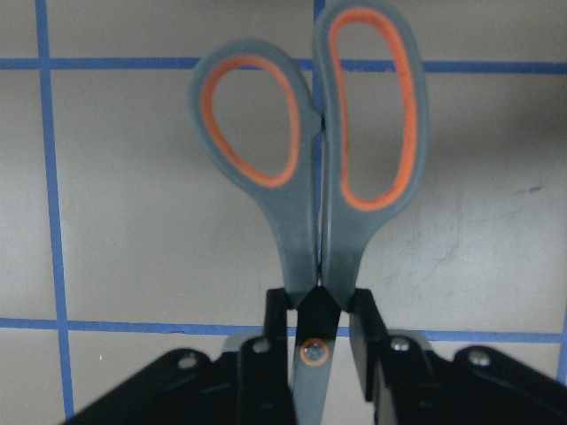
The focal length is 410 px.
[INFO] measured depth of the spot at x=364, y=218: 13.7 cm
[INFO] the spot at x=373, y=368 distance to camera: 11.8 cm
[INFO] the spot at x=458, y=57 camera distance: 35.6 cm
